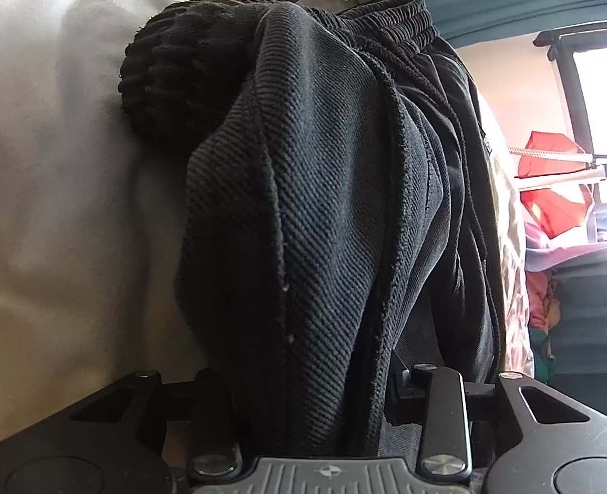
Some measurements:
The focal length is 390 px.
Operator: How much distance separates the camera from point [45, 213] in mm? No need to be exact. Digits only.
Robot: 116
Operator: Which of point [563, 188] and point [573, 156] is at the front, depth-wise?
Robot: point [573, 156]
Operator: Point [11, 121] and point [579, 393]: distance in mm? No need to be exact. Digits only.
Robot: 2360
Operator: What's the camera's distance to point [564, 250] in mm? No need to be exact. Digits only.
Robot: 1360
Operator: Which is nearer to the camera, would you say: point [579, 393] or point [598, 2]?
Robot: point [598, 2]
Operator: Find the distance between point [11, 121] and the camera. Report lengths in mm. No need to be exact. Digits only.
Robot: 106
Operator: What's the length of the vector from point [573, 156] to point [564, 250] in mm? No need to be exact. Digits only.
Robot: 465
